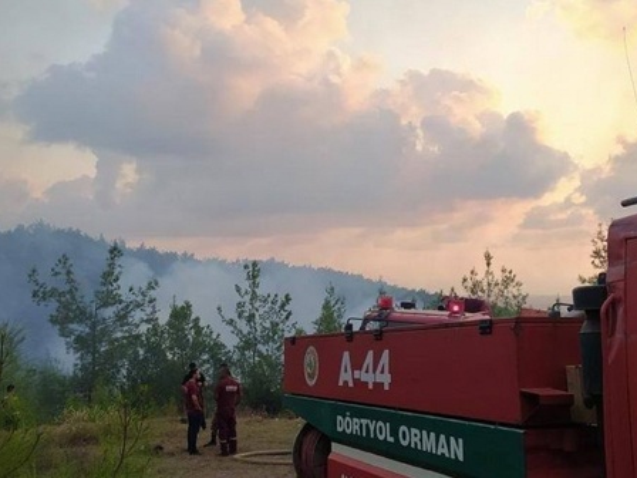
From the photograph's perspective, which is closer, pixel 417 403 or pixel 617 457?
pixel 617 457

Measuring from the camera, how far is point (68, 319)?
39646mm

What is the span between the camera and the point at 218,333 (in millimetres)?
36235

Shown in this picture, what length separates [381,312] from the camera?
10472 millimetres

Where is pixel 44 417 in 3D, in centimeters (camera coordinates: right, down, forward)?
(-139, 90, 417)

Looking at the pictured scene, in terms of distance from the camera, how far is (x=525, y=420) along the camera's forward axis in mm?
4238

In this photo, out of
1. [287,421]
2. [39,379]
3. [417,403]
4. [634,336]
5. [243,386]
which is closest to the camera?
[634,336]

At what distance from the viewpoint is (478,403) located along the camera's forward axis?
15.1ft

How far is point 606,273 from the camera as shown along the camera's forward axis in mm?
3803

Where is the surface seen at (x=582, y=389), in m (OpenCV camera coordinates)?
(1.25, 0.71, 3.91)

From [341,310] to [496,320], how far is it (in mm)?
30172

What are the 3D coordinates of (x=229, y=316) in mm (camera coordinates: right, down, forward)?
(-3943, 3438, 36518)

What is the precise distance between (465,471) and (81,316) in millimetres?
37286

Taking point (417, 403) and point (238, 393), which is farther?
point (238, 393)

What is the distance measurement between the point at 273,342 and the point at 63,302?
11.4 meters

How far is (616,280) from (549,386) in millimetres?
846

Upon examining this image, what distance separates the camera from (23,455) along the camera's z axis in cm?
369

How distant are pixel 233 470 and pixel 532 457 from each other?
10397mm

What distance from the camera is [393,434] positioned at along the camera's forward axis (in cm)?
554

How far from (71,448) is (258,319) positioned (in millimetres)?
30468

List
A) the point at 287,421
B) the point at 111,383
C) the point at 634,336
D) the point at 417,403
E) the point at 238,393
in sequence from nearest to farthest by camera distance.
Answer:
1. the point at 634,336
2. the point at 417,403
3. the point at 238,393
4. the point at 287,421
5. the point at 111,383

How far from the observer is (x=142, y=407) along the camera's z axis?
15.4 ft

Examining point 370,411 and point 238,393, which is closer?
point 370,411
